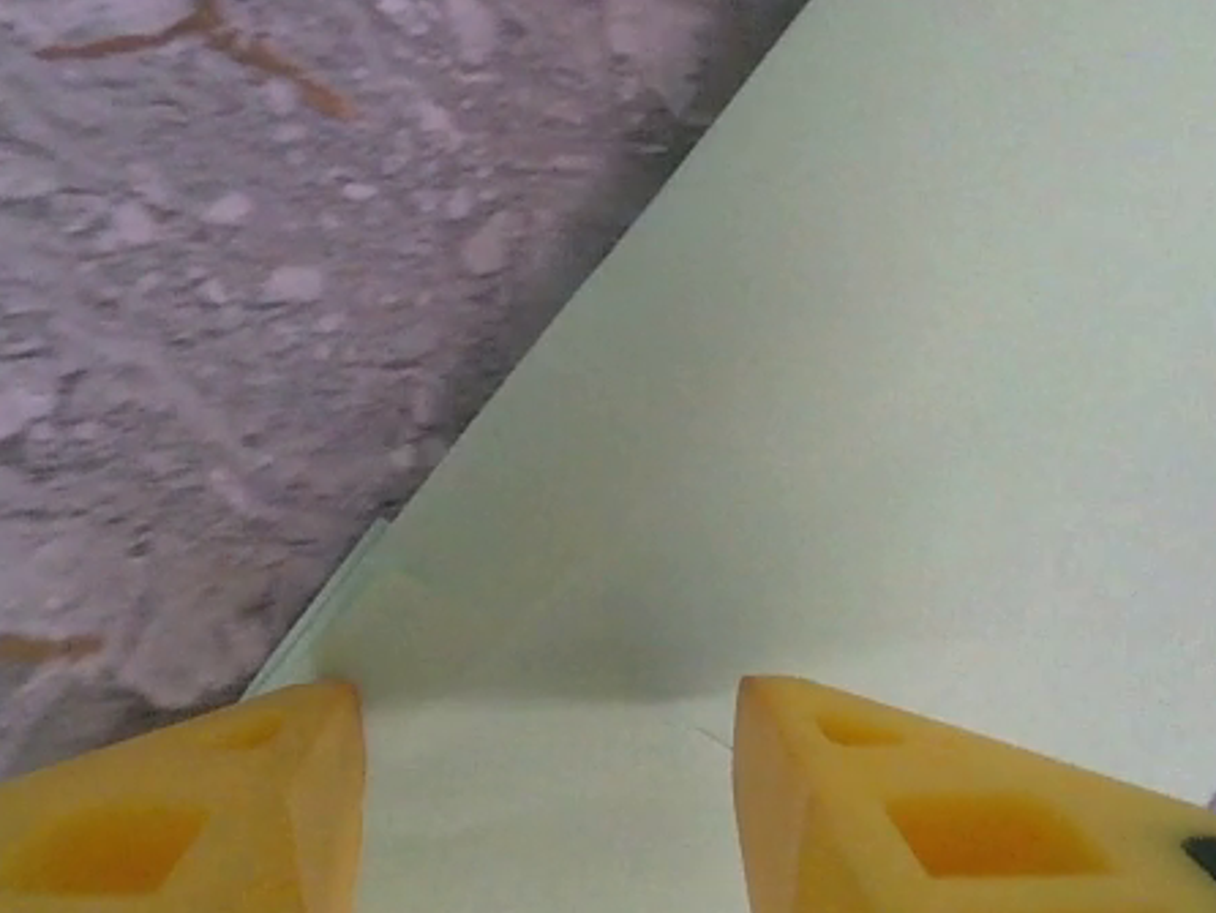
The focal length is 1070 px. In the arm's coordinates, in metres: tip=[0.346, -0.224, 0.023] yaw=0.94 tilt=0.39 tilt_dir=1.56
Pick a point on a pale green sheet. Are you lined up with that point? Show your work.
Pale green sheet: at (966, 404)
Spot straight below the gripper: (531, 717)
Gap right in the picture ≈ 0.043 m
Gap up in the picture ≈ 0.026 m
Picture right, in the arm's axes = (cos(yaw), sin(yaw)) = (cos(0.94), sin(0.94)) = (0.590, 0.808)
Picture up, in the arm's axes = (-sin(yaw), cos(yaw)) = (-0.808, 0.590)
Move = gap right × picture right + gap up × picture up = 0.043 × (0.590, 0.808) + 0.026 × (-0.808, 0.590) = (0.004, 0.050) m
Target = tip + move = (0.346, -0.224) + (0.004, 0.050) = (0.350, -0.174) m
Length of the move = √(0.004² + 0.050²) = 0.050 m
Lined up (within 0.02 m)? 0.050 ≥ 0.02, so no
